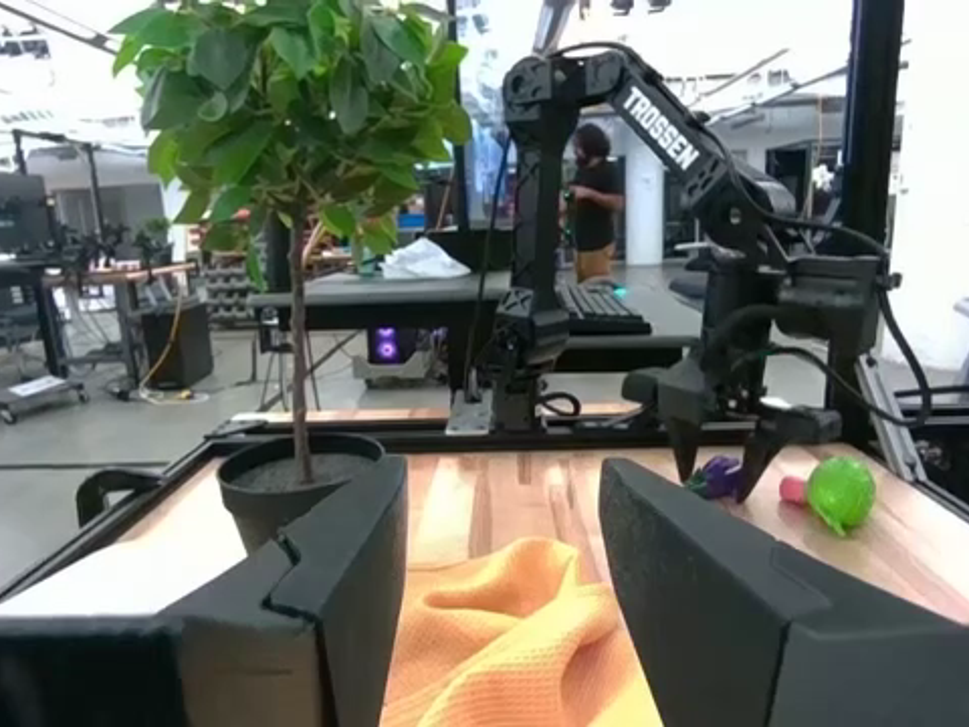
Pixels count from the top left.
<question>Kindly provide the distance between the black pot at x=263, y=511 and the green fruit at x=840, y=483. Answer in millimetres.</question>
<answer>474</answer>
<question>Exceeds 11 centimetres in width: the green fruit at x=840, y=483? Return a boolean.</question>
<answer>False</answer>
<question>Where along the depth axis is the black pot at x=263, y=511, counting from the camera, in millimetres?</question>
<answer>463</answer>
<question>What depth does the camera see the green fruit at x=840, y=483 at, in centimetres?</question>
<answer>55.3</answer>
